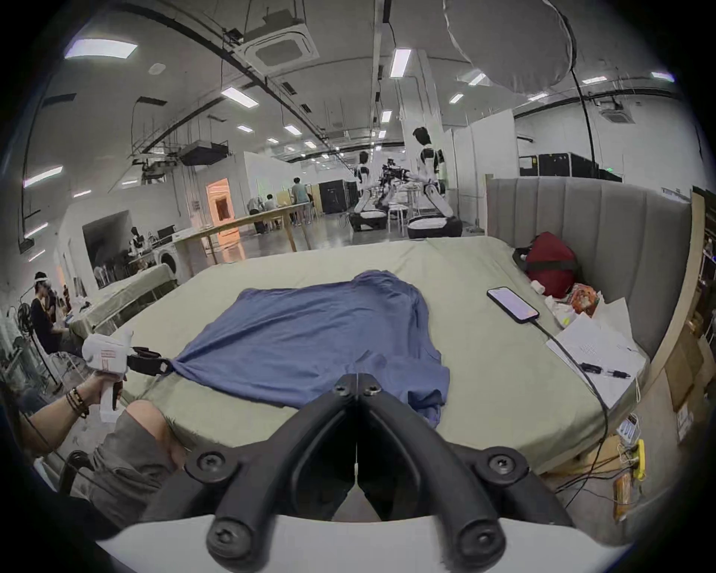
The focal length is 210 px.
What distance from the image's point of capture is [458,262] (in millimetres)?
777

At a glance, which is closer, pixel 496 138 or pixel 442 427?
pixel 442 427

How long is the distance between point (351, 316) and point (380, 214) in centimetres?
360.6

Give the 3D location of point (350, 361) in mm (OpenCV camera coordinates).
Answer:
(-15, 140, 381)

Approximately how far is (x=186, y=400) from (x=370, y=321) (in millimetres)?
453

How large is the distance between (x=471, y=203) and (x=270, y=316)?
11.972 feet

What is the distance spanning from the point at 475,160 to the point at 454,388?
3.559 metres

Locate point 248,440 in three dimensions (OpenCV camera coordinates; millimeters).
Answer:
(-166, 235, 238)

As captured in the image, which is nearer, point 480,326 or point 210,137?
point 480,326

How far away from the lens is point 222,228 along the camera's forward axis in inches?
77.38

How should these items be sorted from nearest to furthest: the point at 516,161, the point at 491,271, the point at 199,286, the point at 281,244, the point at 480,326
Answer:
the point at 480,326 → the point at 491,271 → the point at 199,286 → the point at 516,161 → the point at 281,244

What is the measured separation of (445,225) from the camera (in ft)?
7.693

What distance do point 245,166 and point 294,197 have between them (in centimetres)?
224.5

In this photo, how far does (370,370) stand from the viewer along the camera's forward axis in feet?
1.141

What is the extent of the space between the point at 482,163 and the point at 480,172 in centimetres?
13.9

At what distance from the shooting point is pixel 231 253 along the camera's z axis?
464.8cm

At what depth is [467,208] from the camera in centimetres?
326.4

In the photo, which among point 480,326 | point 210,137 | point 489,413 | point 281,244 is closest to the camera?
point 489,413

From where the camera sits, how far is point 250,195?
242.02 inches

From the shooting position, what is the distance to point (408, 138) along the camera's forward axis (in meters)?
4.843

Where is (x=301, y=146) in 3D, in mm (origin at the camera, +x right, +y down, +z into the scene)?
(-2237, -5498, 6943)

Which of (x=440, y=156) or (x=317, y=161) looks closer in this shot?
(x=440, y=156)

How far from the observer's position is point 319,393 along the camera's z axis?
12.45 inches
